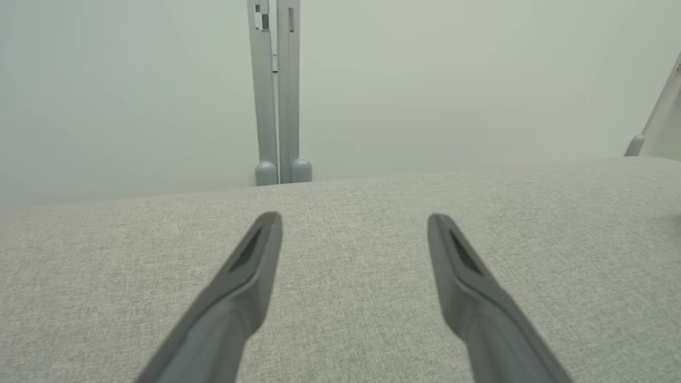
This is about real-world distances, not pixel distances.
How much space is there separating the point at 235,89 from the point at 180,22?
4.91 inches

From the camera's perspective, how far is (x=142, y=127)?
603mm

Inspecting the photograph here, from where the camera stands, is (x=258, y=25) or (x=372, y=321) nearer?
(x=372, y=321)

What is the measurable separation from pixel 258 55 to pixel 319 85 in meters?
0.115

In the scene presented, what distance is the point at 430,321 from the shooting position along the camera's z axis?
22.3cm

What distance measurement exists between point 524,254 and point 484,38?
55.6 centimetres

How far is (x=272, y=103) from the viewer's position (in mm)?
652

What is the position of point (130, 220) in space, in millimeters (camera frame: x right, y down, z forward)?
(-177, 25, 307)

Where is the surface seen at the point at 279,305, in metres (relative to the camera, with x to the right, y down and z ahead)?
(-0.038, 0.072, 0.229)

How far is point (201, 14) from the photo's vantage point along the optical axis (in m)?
0.552

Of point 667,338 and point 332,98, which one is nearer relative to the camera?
point 667,338

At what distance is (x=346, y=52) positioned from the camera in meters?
0.643

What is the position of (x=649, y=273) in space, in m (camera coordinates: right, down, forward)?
(0.242, 0.064, 0.275)

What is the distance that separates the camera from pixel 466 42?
2.288ft

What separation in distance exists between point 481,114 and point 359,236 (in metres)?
0.607

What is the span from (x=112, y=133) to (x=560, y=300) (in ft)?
2.130

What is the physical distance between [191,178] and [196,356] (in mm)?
657

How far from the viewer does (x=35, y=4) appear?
0.483 m

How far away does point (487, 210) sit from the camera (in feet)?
1.130

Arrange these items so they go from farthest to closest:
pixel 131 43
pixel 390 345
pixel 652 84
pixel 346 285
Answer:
pixel 652 84
pixel 131 43
pixel 346 285
pixel 390 345

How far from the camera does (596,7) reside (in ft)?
2.445

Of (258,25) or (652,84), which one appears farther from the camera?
(652,84)

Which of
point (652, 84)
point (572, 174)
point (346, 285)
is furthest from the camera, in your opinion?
point (652, 84)
